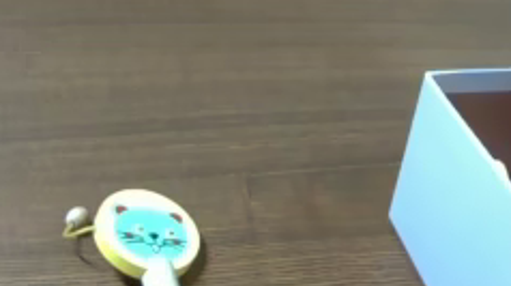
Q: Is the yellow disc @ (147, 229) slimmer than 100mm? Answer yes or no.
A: Yes.
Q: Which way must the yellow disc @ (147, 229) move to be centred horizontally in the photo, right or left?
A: Right.
